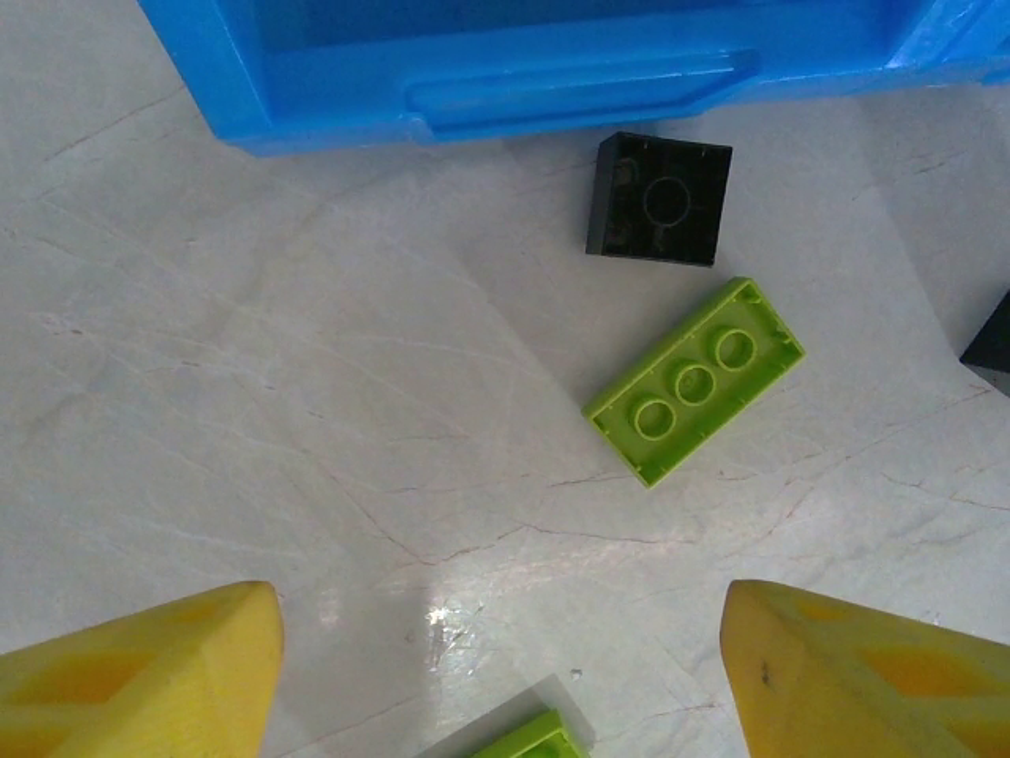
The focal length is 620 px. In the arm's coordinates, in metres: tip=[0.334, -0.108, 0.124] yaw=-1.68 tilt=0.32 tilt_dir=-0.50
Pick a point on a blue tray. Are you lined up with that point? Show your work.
Blue tray: at (286, 75)
Going straight down, the gripper lands at: (457, 439)
Offset right in the image ~ -0.035 m
Offset up in the image ~ 0.089 m
Image right, in the arm's axes = (cos(yaw), sin(yaw)) = (cos(-1.68), sin(-1.68)) = (-0.109, -0.994)
Image up, in the arm's axes = (-sin(yaw), cos(yaw)) = (0.994, -0.109)
Move = offset right * image right + offset up * image up = -0.035 * (-0.109, -0.994) + 0.089 * (0.994, -0.109) = (0.092, 0.025) m
Target = tip + move = (0.334, -0.108) + (0.092, 0.025) = (0.426, -0.083) m
Length of the move = sqrt(0.092**2 + 0.025**2) = 0.095 m
Lined up (within 0.02 m)? 0.095 >= 0.02, so no
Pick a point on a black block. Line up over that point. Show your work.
Black block: at (660, 188)
Going straight down, the gripper lands at: (457, 439)
Offset right in the image ~ 0.054 m
Offset up in the image ~ 0.073 m
Image right, in the arm's axes = (cos(yaw), sin(yaw)) = (cos(-1.68), sin(-1.68)) = (-0.109, -0.994)
Image up, in the arm's axes = (-sin(yaw), cos(yaw)) = (0.994, -0.109)
Move = offset right * image right + offset up * image up = 0.054 * (-0.109, -0.994) + 0.073 * (0.994, -0.109) = (0.067, -0.062) m
Target = tip + move = (0.334, -0.108) + (0.067, -0.062) = (0.401, -0.170) m
Length of the move = sqrt(0.067**2 + (-0.062)**2) = 0.091 m
Already lined up (within 0.02 m)? 0.091 >= 0.02, so no
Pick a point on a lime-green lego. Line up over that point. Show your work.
Lime-green lego: at (734, 348)
Going straight down, the gripper lands at: (457, 439)
Offset right in the image ~ 0.085 m
Offset up in the image ~ 0.028 m
Image right, in the arm's axes = (cos(yaw), sin(yaw)) = (cos(-1.68), sin(-1.68)) = (-0.109, -0.994)
Image up, in the arm's axes = (-sin(yaw), cos(yaw)) = (0.994, -0.109)
Move = offset right * image right + offset up * image up = 0.085 * (-0.109, -0.994) + 0.028 * (0.994, -0.109) = (0.019, -0.088) m
Target = tip + move = (0.334, -0.108) + (0.019, -0.088) = (0.353, -0.196) m
Length of the move = sqrt(0.019**2 + (-0.088)**2) = 0.090 m
Already lined up (within 0.02 m)? 0.090 >= 0.02, so no
